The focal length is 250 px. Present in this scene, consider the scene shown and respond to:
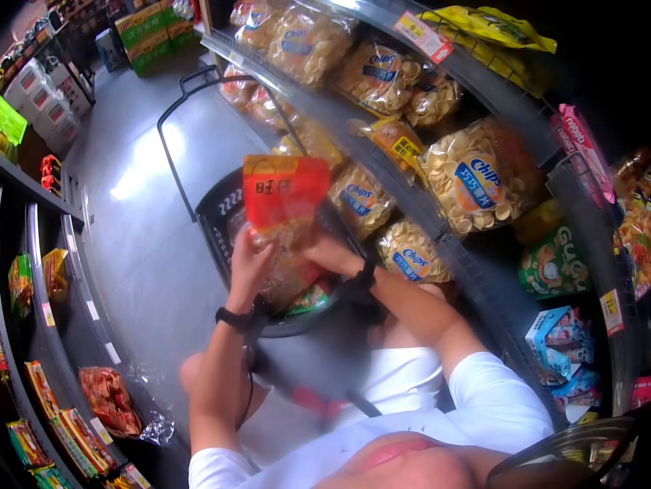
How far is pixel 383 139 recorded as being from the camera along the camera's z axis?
0.551m

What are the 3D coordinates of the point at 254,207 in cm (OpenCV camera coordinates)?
(-12.4, -6.6, 42.4)

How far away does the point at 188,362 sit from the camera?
1.361 feet

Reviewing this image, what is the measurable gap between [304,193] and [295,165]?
56 mm

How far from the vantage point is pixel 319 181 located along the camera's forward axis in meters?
0.461

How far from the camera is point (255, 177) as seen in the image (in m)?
0.403

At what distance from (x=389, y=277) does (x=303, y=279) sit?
0.382 metres

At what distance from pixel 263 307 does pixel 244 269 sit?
1.188 ft

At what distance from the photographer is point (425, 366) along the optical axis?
0.465m

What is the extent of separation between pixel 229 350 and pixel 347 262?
0.256m

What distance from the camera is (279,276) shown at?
74.5cm

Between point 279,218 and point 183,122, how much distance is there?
120.5 cm

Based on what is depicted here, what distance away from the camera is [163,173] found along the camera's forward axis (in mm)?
995

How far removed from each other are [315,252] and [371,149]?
0.303m

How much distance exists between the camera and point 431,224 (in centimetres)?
55.0

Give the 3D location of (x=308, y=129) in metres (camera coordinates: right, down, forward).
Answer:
(-0.057, -0.397, 0.806)

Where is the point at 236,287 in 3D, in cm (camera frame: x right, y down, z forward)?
(-15.3, 7.4, 41.0)

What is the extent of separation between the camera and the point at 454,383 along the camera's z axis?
299 mm

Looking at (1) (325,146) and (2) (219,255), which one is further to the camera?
(1) (325,146)
